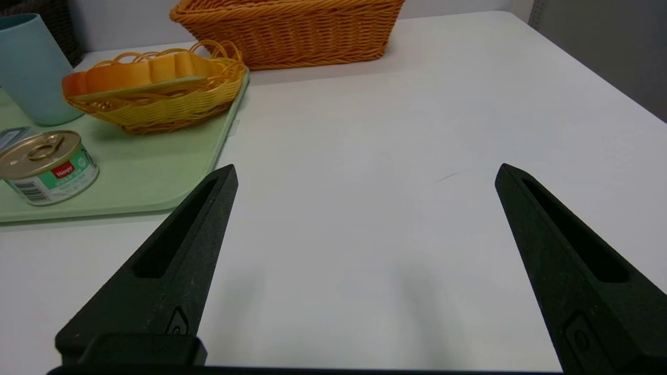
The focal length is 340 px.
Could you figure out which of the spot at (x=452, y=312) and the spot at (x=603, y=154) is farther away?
the spot at (x=603, y=154)
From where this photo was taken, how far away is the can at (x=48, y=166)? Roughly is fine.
around 270 millimeters
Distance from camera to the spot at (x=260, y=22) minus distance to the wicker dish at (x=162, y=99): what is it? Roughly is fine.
around 80 millimeters
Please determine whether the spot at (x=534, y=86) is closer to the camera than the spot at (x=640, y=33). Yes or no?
yes
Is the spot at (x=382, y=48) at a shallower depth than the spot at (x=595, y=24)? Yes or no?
yes
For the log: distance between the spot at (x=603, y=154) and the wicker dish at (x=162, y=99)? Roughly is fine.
around 385 millimeters
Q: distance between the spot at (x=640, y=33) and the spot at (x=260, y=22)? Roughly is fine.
around 750 millimeters
